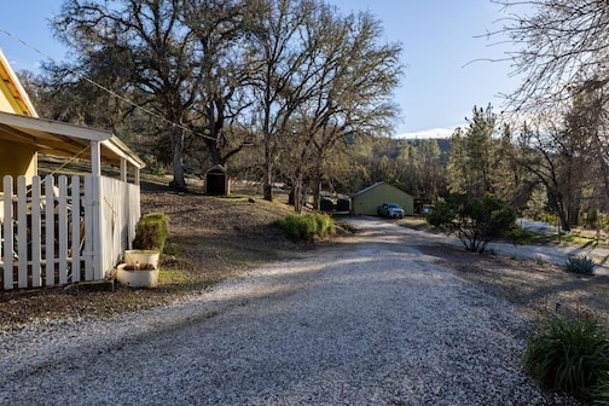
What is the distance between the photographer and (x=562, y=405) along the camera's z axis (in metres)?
2.89

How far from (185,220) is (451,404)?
13141 mm

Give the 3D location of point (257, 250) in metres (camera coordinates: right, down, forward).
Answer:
(-1.37, 1.43, 12.51)

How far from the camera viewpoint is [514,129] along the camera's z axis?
13.2 ft

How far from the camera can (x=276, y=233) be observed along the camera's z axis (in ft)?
51.3

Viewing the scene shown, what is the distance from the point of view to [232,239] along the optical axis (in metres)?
13.3

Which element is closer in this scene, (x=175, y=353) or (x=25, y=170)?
(x=175, y=353)

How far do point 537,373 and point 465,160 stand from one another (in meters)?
35.3

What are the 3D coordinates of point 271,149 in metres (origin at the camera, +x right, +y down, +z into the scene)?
(-1.92, -3.20, 24.63)

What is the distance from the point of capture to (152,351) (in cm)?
414

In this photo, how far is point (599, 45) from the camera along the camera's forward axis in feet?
10.6

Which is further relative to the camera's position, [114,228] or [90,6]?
[90,6]

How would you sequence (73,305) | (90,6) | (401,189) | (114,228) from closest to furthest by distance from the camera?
(73,305) → (114,228) → (90,6) → (401,189)

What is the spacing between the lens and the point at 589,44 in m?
3.24

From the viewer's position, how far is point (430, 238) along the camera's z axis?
21037mm

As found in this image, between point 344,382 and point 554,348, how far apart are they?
1752mm

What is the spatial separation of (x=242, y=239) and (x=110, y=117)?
45.2 ft

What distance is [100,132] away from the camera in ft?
20.9

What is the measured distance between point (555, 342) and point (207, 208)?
15.7 meters

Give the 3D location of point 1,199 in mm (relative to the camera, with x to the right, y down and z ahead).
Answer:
(-4354, -47, 6329)

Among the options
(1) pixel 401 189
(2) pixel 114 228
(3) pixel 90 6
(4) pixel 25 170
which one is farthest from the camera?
(1) pixel 401 189

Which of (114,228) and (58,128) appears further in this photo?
(114,228)

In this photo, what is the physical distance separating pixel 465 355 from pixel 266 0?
76.6ft
